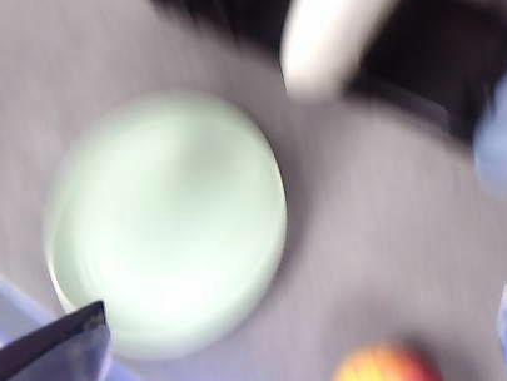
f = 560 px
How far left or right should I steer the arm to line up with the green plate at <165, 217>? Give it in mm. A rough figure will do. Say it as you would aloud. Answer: One hundred fifteen millimetres left.
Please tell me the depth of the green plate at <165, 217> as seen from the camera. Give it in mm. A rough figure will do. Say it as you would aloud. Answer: Four hundred fifty-three millimetres.
